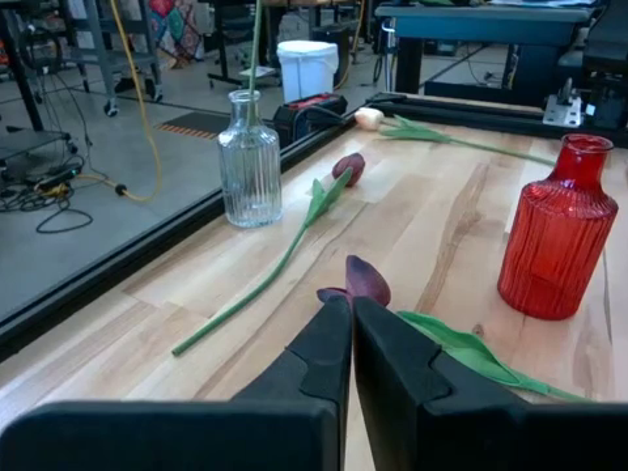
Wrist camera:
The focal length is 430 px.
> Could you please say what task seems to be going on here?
Putting flowers into vases
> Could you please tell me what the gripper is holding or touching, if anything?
Possibly a dark purple tulip
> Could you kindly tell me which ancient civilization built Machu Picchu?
Machu Picchu was built by the Inca.
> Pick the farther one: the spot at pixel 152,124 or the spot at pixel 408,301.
The spot at pixel 152,124.
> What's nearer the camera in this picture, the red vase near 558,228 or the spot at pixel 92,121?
The red vase near 558,228.
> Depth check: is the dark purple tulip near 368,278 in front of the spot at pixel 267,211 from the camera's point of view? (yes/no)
Yes.
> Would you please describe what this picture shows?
A black gripper reaches over a wooden table with tulips lying on it, a clear glass vase and a red glass vase, in a workshop-like room.
